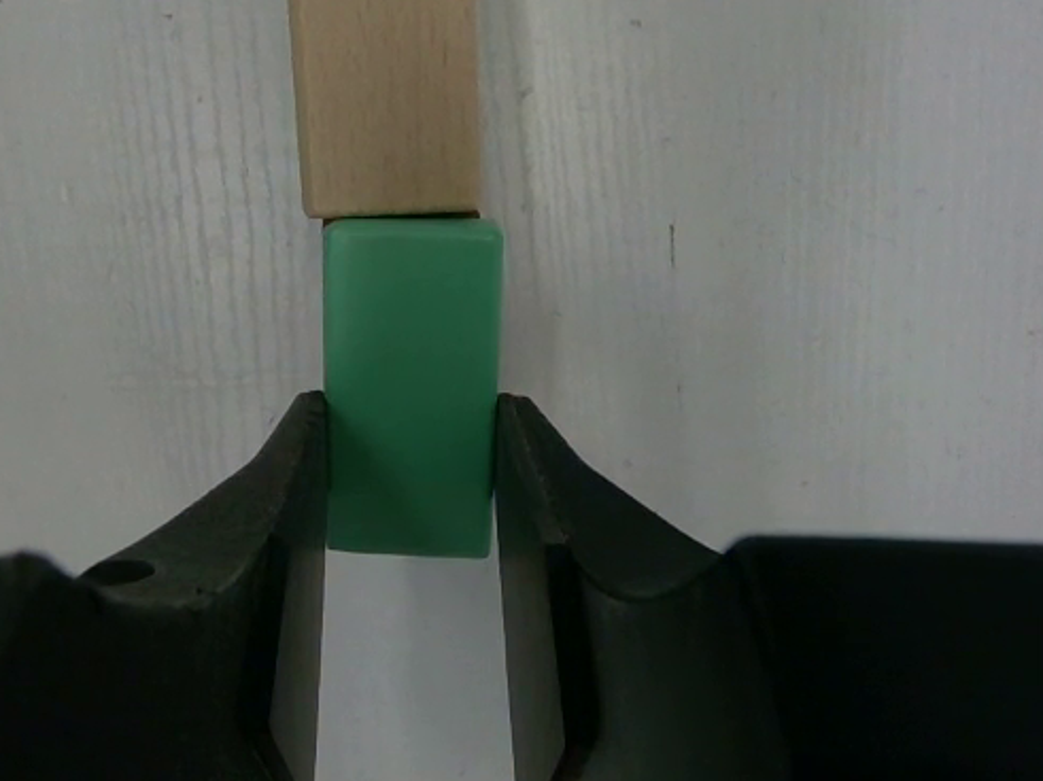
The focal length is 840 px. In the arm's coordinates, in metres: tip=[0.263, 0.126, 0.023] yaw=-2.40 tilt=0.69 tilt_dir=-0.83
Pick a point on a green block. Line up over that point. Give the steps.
Green block: at (413, 342)
Spot straight below the gripper: (421, 391)
Gap right in the image ~ -0.002 m
Gap up in the image ~ 0.011 m
Image right, in the arm's axes = (cos(yaw), sin(yaw)) = (cos(-2.40), sin(-2.40)) = (-0.737, -0.675)
Image up, in the arm's axes = (-sin(yaw), cos(yaw)) = (0.675, -0.737)
Move = gap right * image right + gap up * image up = -0.002 * (-0.737, -0.675) + 0.011 * (0.675, -0.737) = (0.009, -0.007) m
Target = tip + move = (0.263, 0.126) + (0.009, -0.007) = (0.272, 0.119) m
Length of the move = sqrt(0.009**2 + (-0.007)**2) = 0.011 m
Lined up already (within 0.02 m)? 0.011 < 0.02, so yes
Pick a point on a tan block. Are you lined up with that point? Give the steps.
Tan block: at (383, 24)
Spot straight below the gripper: (421, 391)
Gap right in the image ~ -0.006 m
Gap up in the image ~ 0.063 m
Image right, in the arm's axes = (cos(yaw), sin(yaw)) = (cos(-2.40), sin(-2.40)) = (-0.737, -0.675)
Image up, in the arm's axes = (-sin(yaw), cos(yaw)) = (0.675, -0.737)
Move = gap right * image right + gap up * image up = -0.006 * (-0.737, -0.675) + 0.063 * (0.675, -0.737) = (0.047, -0.042) m
Target = tip + move = (0.263, 0.126) + (0.047, -0.042) = (0.310, 0.084) m
Length of the move = sqrt(0.047**2 + (-0.042)**2) = 0.063 m
Lined up (within 0.02 m)? 0.063 >= 0.02, so no
